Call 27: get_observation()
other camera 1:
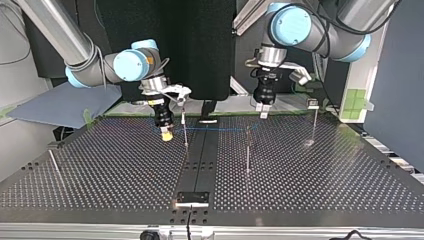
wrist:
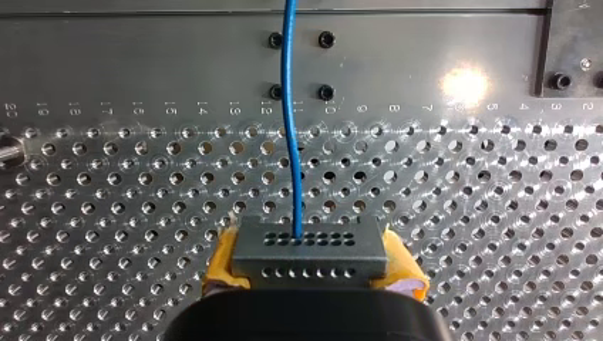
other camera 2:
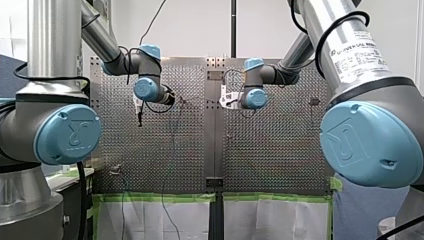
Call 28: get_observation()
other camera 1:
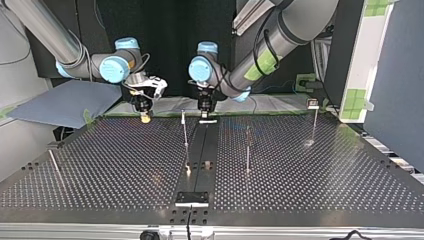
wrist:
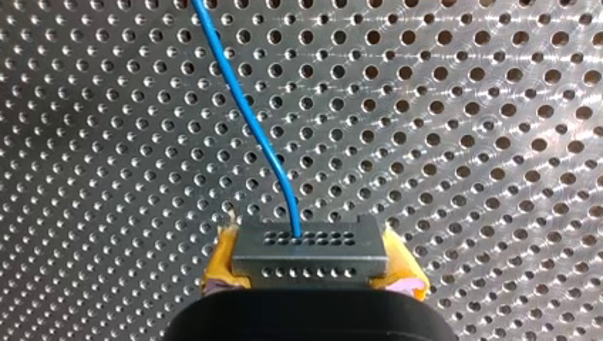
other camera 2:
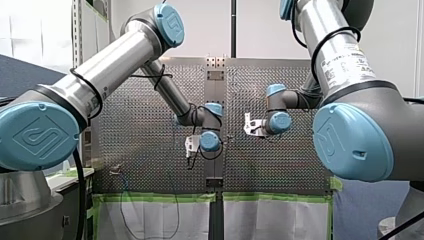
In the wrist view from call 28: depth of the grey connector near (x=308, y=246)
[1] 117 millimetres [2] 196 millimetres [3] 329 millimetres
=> [1]
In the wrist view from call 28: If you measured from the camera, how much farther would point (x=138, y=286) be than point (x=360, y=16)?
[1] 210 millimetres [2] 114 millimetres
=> [2]
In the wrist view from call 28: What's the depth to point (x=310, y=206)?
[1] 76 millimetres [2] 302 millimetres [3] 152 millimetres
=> [2]
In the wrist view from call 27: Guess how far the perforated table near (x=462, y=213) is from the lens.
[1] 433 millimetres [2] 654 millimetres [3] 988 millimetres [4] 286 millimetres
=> [4]
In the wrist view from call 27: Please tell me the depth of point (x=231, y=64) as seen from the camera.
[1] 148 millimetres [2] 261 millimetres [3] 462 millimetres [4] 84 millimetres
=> [2]
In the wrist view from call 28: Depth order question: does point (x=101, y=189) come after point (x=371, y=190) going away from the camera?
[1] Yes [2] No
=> [1]
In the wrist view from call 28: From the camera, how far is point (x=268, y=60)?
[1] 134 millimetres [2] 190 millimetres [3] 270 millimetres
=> [3]
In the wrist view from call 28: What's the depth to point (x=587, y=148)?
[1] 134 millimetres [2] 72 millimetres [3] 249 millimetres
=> [3]
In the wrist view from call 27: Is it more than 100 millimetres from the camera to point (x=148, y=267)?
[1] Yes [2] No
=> [1]
